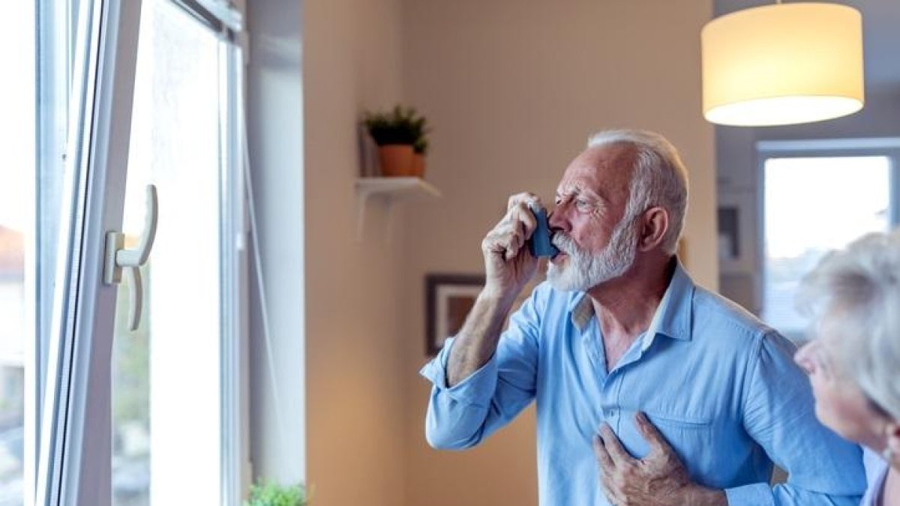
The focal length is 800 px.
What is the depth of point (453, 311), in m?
2.969
